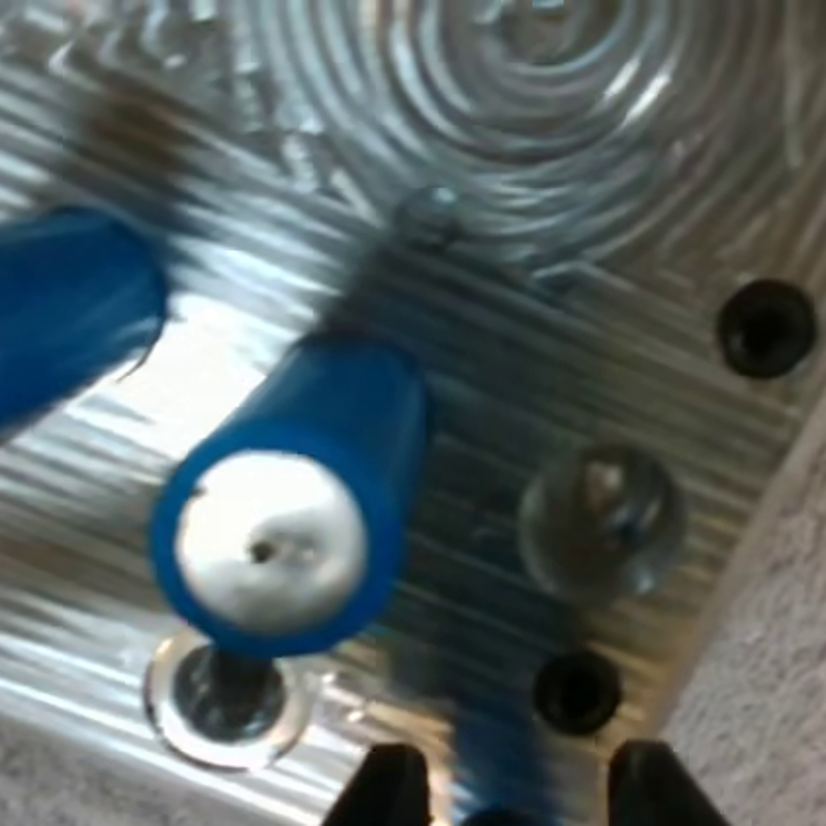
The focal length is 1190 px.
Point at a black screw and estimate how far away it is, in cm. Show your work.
Position in the image: (766, 323)
Edges: (719, 329), (817, 329)
Apparent size = 817 - 719 = 98 px
True size ≈ 1.0 cm
Distance from the camera = focal length × true size / apparent size = 1190 × 1.0 / 98 = 12.1 cm
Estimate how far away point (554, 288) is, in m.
0.126
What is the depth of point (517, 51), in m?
0.120
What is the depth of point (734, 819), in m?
0.209
